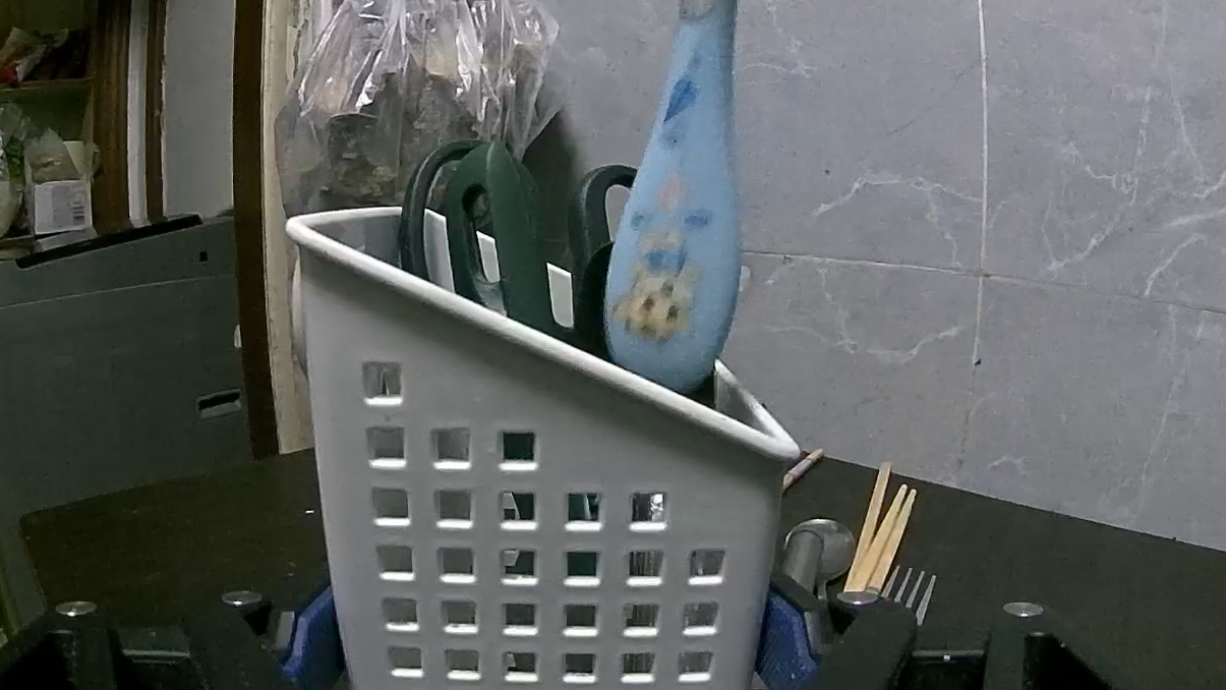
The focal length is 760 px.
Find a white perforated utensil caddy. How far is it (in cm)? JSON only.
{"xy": [550, 534], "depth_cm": 10.6}
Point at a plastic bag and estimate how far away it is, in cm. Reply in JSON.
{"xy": [431, 52], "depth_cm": 50.7}
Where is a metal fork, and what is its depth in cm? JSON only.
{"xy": [924, 585], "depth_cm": 33.5}
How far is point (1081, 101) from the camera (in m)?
0.35
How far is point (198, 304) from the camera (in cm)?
105.7
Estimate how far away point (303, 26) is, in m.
0.72
